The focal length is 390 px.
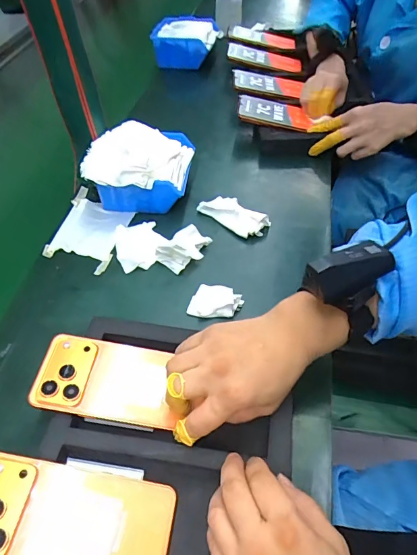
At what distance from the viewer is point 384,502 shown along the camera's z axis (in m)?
0.44

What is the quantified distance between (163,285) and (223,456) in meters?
0.23

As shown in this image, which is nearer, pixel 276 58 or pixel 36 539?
pixel 36 539

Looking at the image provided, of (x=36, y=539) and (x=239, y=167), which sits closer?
(x=36, y=539)

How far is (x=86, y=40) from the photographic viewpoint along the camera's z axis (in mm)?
2094

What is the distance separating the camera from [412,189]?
0.81 m

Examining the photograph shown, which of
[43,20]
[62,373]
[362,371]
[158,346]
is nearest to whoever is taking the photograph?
[62,373]

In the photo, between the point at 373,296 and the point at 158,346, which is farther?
the point at 158,346

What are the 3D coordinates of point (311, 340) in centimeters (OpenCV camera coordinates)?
(8.9, 5.4, 33.7)

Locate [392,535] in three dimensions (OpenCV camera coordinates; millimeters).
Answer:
(179, 252, 382)

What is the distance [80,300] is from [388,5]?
0.79 meters

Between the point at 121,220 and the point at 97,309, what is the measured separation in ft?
0.52

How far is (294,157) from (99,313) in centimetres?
40.9

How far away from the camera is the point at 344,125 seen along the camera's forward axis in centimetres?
63.0

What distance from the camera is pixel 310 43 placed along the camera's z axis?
78.3 cm

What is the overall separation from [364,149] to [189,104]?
0.40 metres

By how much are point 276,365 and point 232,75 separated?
25.05 inches

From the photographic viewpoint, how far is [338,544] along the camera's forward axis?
26.5 centimetres

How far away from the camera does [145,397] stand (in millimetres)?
371

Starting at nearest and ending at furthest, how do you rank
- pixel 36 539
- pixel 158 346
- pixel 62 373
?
1. pixel 36 539
2. pixel 62 373
3. pixel 158 346

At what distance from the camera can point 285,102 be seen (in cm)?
71.8

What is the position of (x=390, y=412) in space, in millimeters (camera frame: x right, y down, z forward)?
(292, 217, 629)

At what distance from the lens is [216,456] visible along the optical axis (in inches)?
13.29
